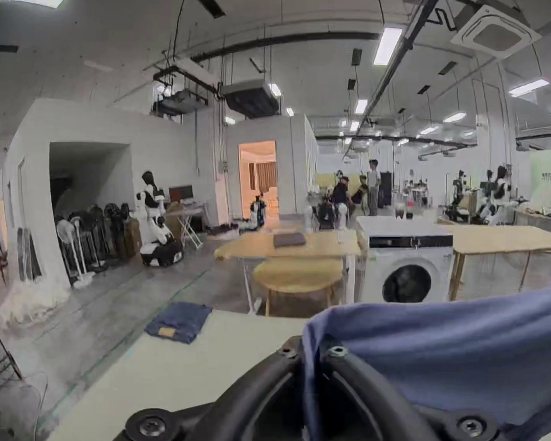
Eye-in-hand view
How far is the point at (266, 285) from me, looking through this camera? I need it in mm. 1588 mm
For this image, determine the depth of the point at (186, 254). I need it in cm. 388.6 cm
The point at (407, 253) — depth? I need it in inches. 44.9 in
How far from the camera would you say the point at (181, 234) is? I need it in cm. 434.6 cm
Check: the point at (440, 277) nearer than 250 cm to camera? yes
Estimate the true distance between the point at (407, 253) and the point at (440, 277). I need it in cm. 33.1 cm
